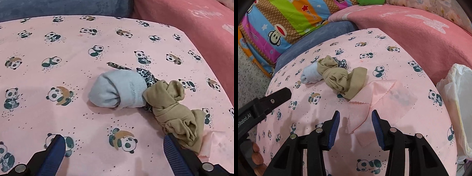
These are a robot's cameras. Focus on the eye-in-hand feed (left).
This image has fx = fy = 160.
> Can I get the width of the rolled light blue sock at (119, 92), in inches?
Roughly 2.5 inches.
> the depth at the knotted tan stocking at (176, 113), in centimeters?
Roughly 17.0 centimeters.
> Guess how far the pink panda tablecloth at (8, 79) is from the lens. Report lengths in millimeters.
Roughly 202 millimeters.
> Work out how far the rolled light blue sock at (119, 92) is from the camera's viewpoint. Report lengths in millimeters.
Roughly 173 millimeters.
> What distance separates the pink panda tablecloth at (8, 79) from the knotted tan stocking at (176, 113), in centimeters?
Roughly 23.7 centimeters.
